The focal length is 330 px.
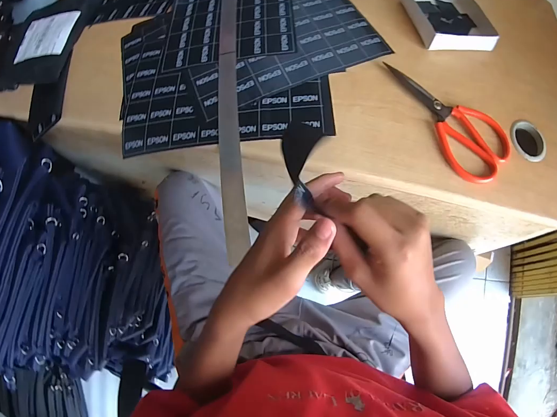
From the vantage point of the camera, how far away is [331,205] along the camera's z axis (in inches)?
9.60

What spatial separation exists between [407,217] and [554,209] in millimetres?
300

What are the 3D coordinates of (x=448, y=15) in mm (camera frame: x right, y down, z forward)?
(275, -336, 434)

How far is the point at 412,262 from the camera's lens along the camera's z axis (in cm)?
22.1

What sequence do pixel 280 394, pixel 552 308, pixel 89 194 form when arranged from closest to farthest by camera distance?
pixel 280 394 < pixel 89 194 < pixel 552 308

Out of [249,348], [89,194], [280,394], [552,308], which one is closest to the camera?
[280,394]

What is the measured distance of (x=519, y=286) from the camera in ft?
3.061

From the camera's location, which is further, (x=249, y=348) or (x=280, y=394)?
(x=249, y=348)

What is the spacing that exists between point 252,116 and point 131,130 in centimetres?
17.7

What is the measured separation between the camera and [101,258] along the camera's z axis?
74.1cm

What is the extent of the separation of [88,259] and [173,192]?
1.062 feet

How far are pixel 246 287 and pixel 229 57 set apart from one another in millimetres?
336

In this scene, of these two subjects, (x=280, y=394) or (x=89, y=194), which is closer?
(x=280, y=394)

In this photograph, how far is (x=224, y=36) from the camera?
0.449 meters

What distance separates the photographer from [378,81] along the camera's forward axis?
16.06 inches

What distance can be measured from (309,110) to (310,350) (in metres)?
0.367

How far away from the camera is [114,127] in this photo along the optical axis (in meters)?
0.432

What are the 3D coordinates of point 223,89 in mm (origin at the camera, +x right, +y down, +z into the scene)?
(-79, -160, 423)

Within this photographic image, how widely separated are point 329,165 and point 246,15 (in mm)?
294

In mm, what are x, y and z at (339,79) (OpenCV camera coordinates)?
(77, -174, 412)

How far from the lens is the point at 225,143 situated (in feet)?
1.306

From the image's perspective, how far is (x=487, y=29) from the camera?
424mm
